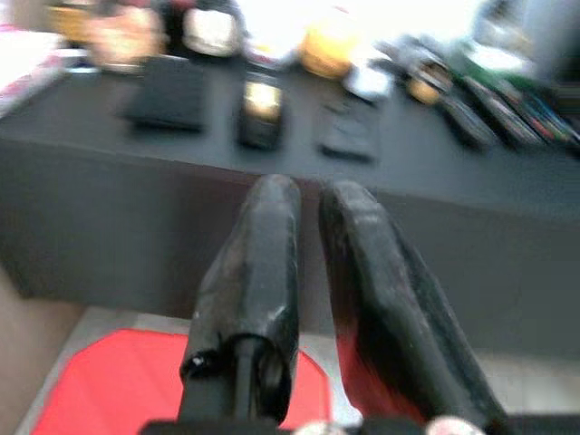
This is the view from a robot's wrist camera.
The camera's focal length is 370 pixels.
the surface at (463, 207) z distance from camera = 42.8 cm
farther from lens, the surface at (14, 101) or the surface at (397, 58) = the surface at (397, 58)
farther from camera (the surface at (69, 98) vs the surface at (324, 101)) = the surface at (324, 101)
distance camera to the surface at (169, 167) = 40.9 cm
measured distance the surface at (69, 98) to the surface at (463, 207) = 51.8 cm
